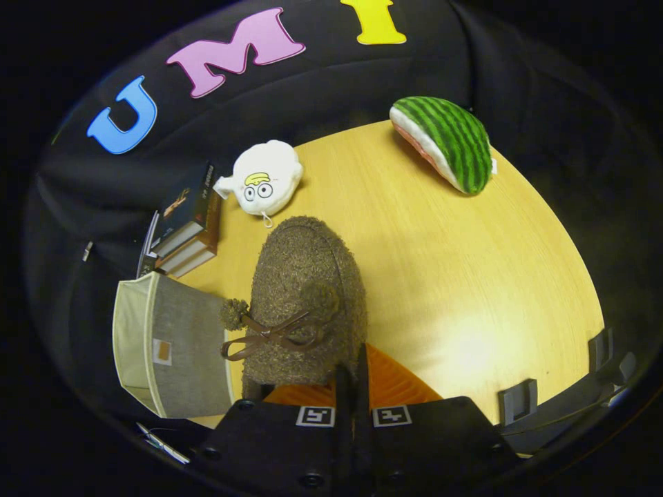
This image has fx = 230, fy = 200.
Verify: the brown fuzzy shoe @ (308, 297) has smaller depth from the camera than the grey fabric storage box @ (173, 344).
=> Yep
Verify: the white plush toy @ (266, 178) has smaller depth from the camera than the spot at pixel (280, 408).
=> Nope
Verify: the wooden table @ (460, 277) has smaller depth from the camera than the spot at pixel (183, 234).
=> Yep
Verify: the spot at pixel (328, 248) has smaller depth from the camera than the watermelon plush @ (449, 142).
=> Yep
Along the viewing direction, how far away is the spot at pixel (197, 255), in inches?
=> 18.2 in
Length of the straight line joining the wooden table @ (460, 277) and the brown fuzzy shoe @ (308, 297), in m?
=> 0.249 m
